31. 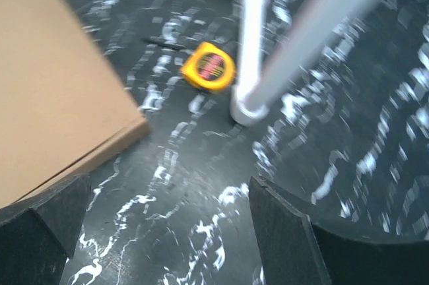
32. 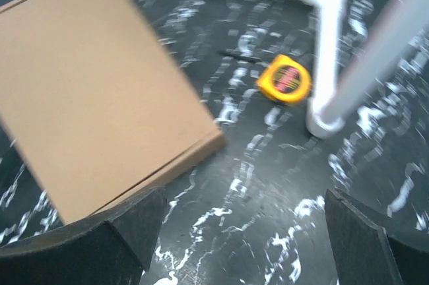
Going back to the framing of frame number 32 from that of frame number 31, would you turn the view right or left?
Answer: Left.
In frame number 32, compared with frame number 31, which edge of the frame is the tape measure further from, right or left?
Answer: Left.
